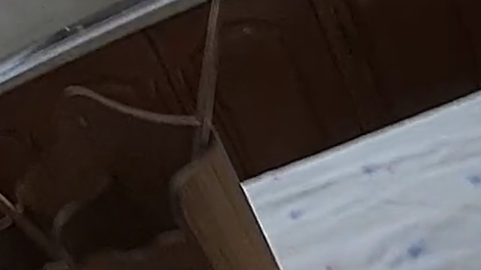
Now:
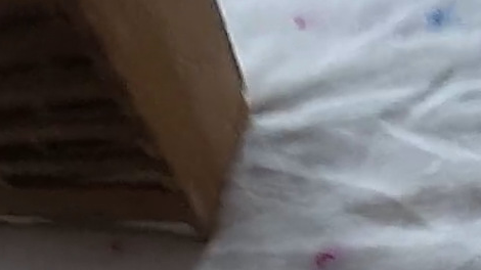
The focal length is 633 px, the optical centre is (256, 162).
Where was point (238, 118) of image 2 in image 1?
out of view
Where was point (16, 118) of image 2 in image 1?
out of view
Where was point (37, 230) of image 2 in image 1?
out of view
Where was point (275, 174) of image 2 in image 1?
out of view
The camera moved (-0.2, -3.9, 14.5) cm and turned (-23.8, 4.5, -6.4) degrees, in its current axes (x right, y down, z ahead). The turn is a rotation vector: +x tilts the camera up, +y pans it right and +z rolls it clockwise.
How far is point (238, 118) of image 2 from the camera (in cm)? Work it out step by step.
In image 1: out of view, so can't triangulate
Depth by eye ≈ 22.8 cm
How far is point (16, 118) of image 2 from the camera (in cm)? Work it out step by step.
In image 1: out of view, so can't triangulate
Depth by eye ≈ 18.0 cm
